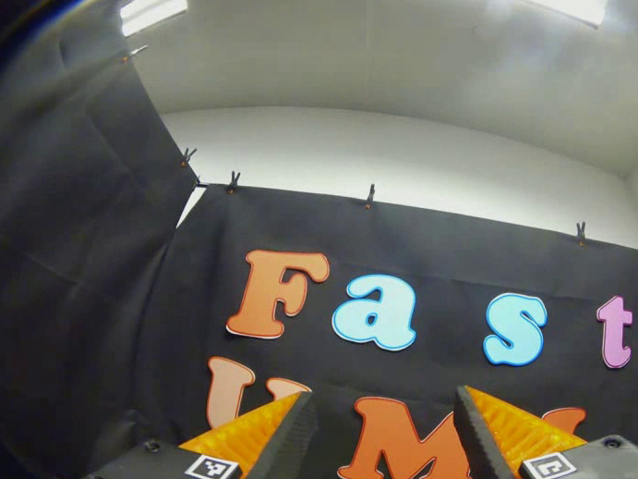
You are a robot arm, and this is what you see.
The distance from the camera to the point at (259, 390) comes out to 59.1 centimetres.
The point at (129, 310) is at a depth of 73.5 centimetres.
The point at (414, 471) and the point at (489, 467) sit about 53.5 centimetres from each other.
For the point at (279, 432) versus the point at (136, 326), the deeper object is the point at (136, 326).
